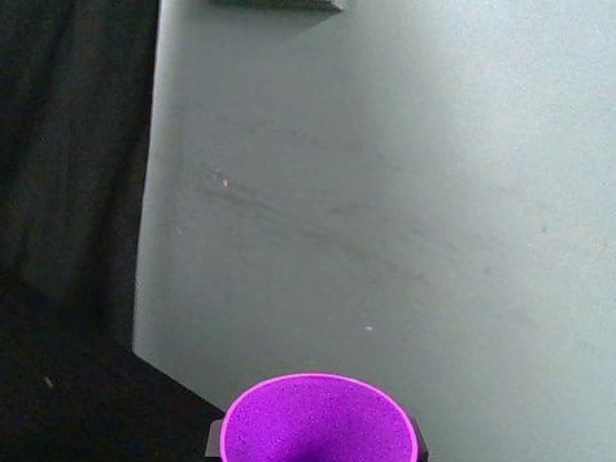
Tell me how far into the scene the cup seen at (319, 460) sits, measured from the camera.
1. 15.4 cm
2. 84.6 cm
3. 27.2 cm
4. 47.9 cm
1
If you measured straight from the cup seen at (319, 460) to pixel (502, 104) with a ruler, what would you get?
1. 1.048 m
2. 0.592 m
2
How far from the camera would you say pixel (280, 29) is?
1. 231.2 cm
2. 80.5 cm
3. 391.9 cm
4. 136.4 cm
2
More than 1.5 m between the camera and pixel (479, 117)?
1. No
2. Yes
1
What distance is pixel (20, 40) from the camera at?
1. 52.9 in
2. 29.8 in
2
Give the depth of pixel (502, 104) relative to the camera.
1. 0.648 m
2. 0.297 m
1
